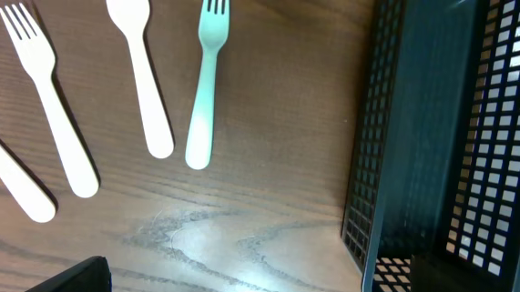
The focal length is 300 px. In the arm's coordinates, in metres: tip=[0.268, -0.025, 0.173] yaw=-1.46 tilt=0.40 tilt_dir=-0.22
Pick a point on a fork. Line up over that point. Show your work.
Fork: pixel (33, 46)
Going straight down, the gripper lands at: (241, 184)
Error right in the image ≈ -0.172 m
Error up in the image ≈ 0.117 m
Image right, in the arm's axes = (cos(yaw), sin(yaw)) = (cos(-1.46), sin(-1.46)) = (0.111, -0.994)
Image up, in the arm's axes = (-sin(yaw), cos(yaw)) = (0.994, 0.111)
Move = error right × image right + error up × image up = -0.172 × (0.111, -0.994) + 0.117 × (0.994, 0.111) = (0.097, 0.184) m
New position = tip + move = (0.268, -0.025) + (0.097, 0.184) = (0.365, 0.159) m
Length of the move = √(0.097² + 0.184²) = 0.208 m
Lined up before moving (within 0.02 m)? 0.208 ≥ 0.02, so no
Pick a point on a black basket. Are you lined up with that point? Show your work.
Black basket: pixel (458, 117)
Going straight down, the gripper lands at: (241, 184)
Error right in the image ≈ 0.215 m
Error up in the image ≈ 0.067 m
Image right, in the arm's axes = (cos(yaw), sin(yaw)) = (cos(-1.46), sin(-1.46)) = (0.111, -0.994)
Image up, in the arm's axes = (-sin(yaw), cos(yaw)) = (0.994, 0.111)
Move = error right × image right + error up × image up = 0.215 × (0.111, -0.994) + 0.067 × (0.994, 0.111) = (0.090, -0.206) m
New position = tip + move = (0.268, -0.025) + (0.090, -0.206) = (0.358, -0.231) m
Length of the move = √(0.090² + (-0.206)²) = 0.225 m
Lined up (within 0.02 m)? 0.225 ≥ 0.02, so no
